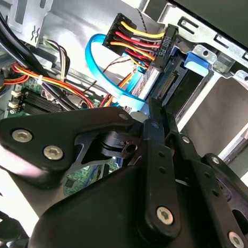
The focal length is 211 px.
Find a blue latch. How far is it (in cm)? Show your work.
Pixel: (198, 59)
Opposite edges: (186, 58), (208, 70)
Size in the image = √((208 − 186)² + (70 − 58)²) = 25 px
Actual size ≈ 1.7 cm
Depth = focal length × actual size ÷ size in the image = 211 × 1.7 ÷ 25 = 14.3 cm
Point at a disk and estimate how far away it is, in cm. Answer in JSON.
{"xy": [168, 82], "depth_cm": 15.7}
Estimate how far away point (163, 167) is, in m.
0.086
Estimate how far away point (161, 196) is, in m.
0.071
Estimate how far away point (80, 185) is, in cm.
40.3
